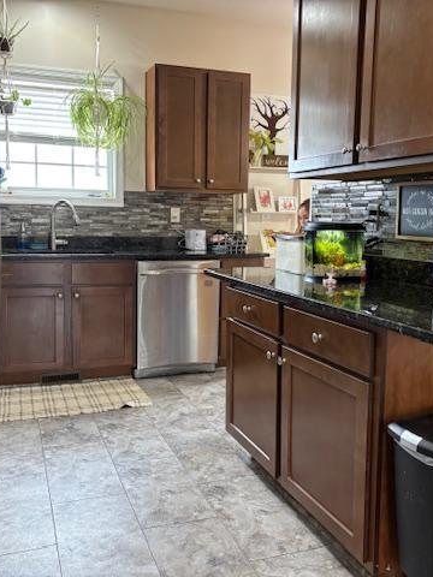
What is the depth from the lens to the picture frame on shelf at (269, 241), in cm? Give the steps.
Edge pixels: (267, 229), (270, 256)
True size across the line of sight ≈ 23.7 cm
Size in the image = √((270 - 267)² + (256 - 229)²) = 27 px
Focal length ≈ 600 px
Depth = focal length · true size / size in the image = 600 · 23.7 / 27 = 526.7 cm
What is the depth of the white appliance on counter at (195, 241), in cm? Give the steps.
Edge pixels: (195, 228), (195, 252)
True size across the line of sight ≈ 18.6 cm
Size in the image = 252 - 228 = 24 px
Depth = focal length · true size / size in the image = 600 · 18.6 / 24 = 465.0 cm
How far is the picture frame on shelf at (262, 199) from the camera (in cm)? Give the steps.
Edge pixels: (263, 187), (263, 212)
True size across the line of sight ≈ 21.7 cm
Size in the image = 212 - 187 = 25 px
Depth = focal length · true size / size in the image = 600 · 21.7 / 25 = 520.8 cm
